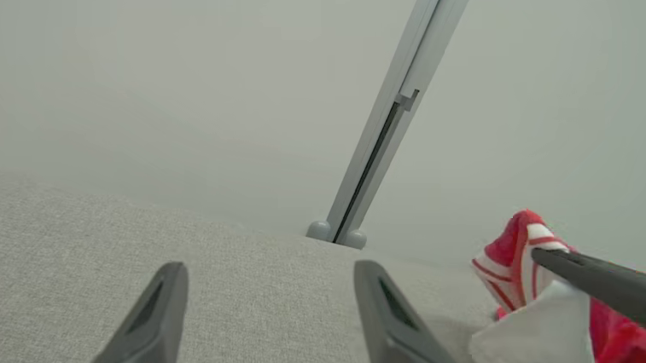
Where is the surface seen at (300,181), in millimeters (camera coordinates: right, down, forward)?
(-39, 1, 740)

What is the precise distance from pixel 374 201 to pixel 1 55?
0.633m

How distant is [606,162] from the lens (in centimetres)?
80.1

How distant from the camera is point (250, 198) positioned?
2.418ft

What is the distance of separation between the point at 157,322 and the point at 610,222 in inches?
38.55

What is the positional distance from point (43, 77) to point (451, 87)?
0.626 m

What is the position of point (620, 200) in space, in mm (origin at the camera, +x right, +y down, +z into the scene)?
(562, 38, 838)

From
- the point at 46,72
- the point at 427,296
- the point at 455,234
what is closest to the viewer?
the point at 427,296

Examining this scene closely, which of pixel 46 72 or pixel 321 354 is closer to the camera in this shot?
pixel 321 354

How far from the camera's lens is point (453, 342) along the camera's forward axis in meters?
0.330

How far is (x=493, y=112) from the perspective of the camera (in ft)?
2.417

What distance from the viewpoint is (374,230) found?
0.800 meters

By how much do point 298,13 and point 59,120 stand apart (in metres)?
0.403

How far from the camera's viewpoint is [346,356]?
27.0 centimetres

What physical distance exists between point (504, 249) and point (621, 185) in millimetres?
695

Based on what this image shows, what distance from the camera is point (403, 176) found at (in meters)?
0.763

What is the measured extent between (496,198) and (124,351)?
2.665 feet

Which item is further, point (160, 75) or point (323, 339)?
point (160, 75)

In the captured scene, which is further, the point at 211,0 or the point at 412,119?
the point at 412,119

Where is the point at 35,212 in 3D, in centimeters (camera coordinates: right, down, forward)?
(-22.8, 2.3, 31.0)

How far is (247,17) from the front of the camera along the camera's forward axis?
62.7 cm

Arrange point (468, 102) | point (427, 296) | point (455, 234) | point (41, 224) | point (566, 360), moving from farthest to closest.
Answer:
1. point (455, 234)
2. point (468, 102)
3. point (427, 296)
4. point (41, 224)
5. point (566, 360)

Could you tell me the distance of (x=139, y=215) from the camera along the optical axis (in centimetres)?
36.3
